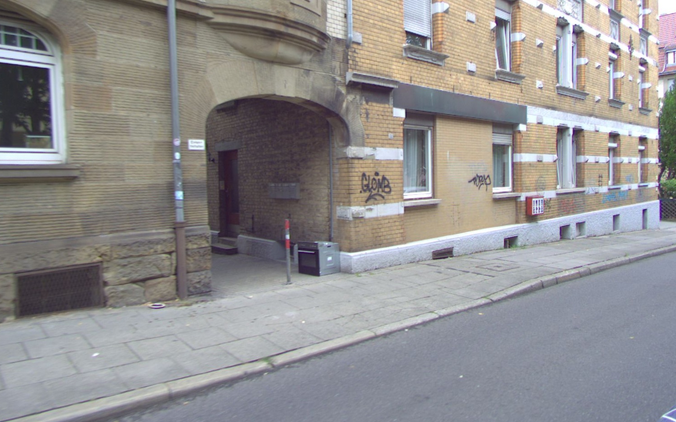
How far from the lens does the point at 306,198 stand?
9.36 meters

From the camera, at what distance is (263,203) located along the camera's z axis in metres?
10.6

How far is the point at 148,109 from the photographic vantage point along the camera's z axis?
5701 mm

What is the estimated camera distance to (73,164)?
5065 millimetres

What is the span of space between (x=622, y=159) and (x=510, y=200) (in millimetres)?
8801

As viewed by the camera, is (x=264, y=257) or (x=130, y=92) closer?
(x=130, y=92)

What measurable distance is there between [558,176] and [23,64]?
13.9m

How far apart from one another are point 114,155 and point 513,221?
1056cm

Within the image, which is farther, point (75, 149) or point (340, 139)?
point (340, 139)

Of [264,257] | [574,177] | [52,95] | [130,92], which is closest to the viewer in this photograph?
[52,95]

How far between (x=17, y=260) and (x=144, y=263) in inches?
54.3

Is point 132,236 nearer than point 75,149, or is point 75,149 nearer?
point 75,149

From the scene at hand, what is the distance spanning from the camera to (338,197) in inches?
338

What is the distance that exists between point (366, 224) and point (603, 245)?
27.1 ft

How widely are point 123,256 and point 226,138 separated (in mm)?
6696

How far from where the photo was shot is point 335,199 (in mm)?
8663

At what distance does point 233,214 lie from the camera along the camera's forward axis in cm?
1214

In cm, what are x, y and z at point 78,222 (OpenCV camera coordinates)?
(-309, 14, 521)

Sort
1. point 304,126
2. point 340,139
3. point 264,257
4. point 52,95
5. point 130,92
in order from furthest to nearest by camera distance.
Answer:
point 264,257
point 304,126
point 340,139
point 130,92
point 52,95

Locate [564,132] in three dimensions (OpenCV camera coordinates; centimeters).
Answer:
(742, -249, 1502)

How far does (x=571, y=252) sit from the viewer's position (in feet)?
36.9

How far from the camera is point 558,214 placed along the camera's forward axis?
46.8ft

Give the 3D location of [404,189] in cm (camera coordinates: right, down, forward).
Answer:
(149, -48, 1022)
